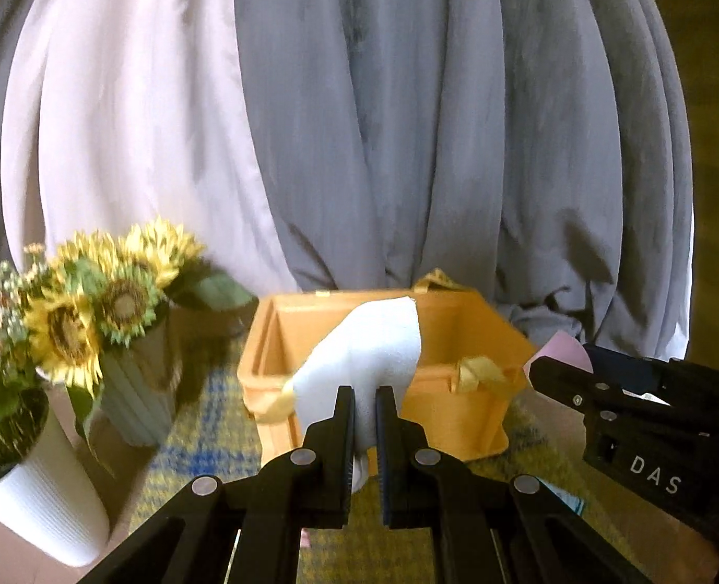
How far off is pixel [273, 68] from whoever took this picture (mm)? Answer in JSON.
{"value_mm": 324}
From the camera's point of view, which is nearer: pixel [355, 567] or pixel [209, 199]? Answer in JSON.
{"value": "pixel [355, 567]"}
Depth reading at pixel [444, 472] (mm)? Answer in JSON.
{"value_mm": 67}
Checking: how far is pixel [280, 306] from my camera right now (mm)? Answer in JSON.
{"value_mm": 406}
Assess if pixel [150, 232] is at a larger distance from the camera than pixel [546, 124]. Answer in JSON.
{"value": false}
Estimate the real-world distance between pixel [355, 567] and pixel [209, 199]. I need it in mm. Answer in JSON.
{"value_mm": 453}
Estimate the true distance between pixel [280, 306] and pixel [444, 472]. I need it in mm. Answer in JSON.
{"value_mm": 362}
